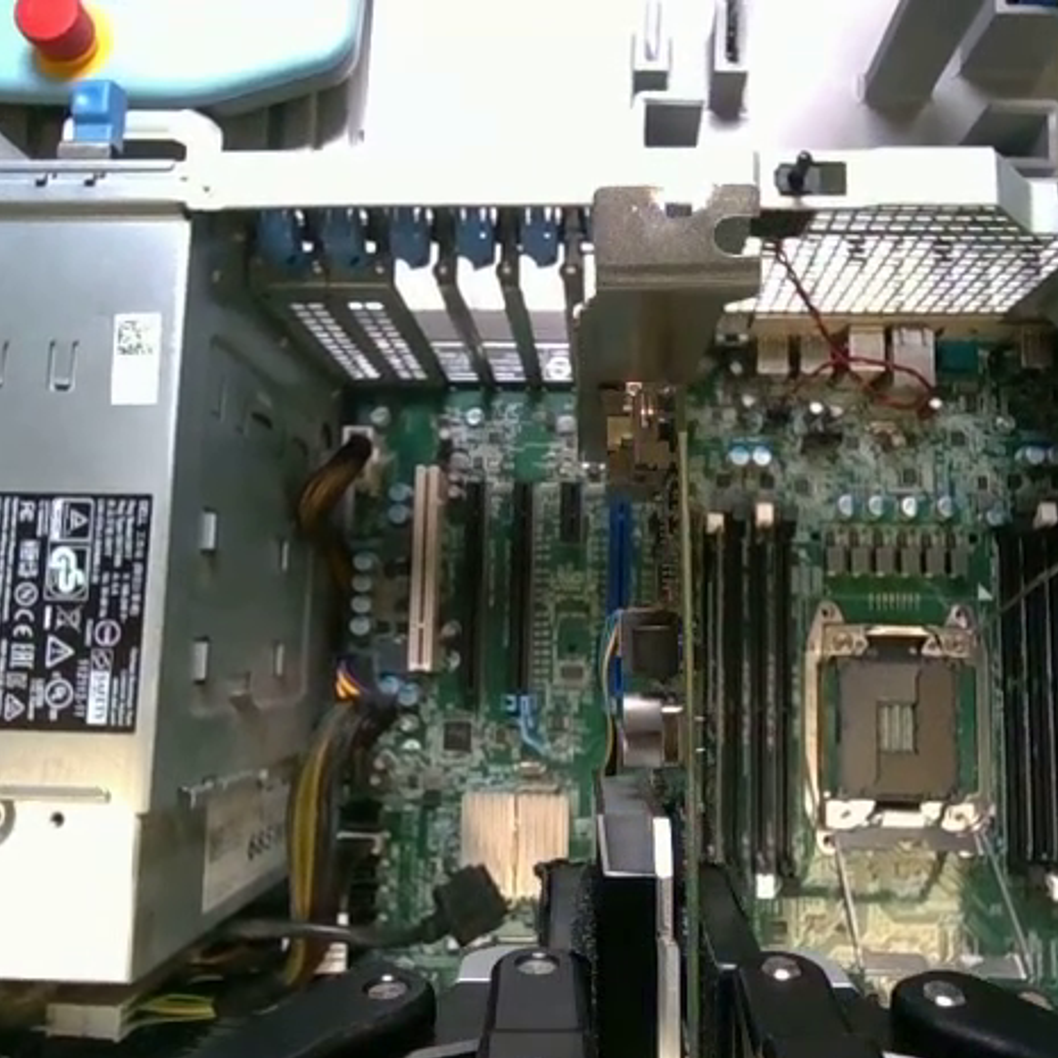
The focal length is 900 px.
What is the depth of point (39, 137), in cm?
42.0
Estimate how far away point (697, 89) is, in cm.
41.7
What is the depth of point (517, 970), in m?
0.10
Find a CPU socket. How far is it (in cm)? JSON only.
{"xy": [895, 779], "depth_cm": 36.6}
